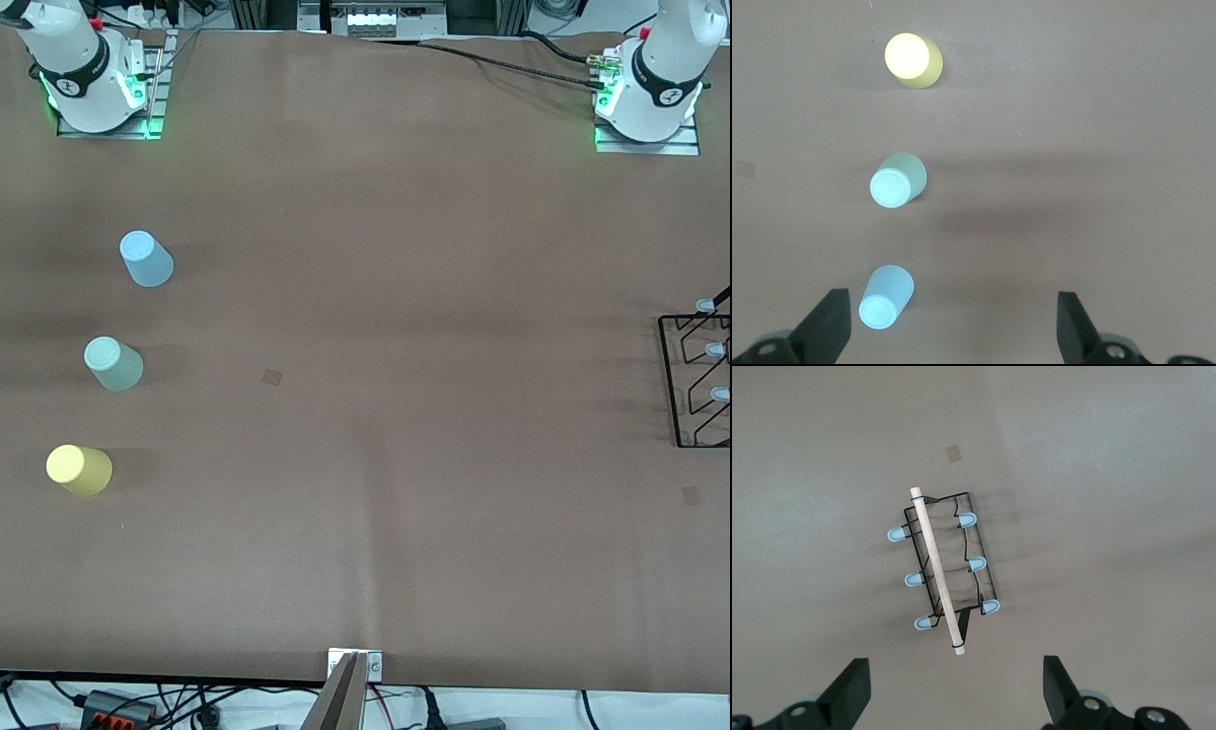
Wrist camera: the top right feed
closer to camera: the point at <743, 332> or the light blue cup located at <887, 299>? light blue cup located at <887, 299>
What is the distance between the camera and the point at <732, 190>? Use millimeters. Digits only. 575
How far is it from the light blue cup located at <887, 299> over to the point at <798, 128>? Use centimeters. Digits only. 29.5
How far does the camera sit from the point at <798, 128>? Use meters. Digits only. 0.550
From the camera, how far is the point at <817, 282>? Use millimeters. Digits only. 608
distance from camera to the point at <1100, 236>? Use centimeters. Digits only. 57.5
